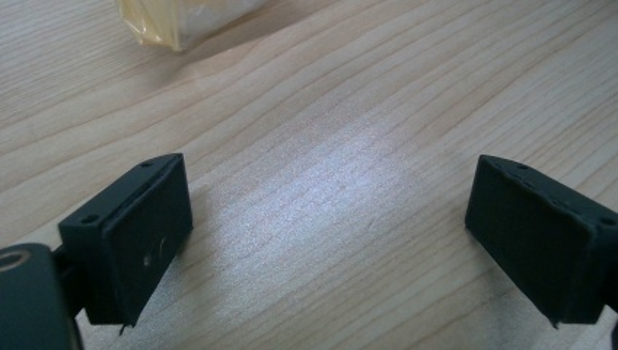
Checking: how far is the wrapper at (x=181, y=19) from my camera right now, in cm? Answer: 11.4 centimeters
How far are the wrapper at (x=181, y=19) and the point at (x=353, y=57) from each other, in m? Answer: 0.065 meters
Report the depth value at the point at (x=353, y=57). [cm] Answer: 12.4 centimeters
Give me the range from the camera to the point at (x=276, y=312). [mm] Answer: 87 millimeters
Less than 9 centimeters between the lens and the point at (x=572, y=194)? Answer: yes
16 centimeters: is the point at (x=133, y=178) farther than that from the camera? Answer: no
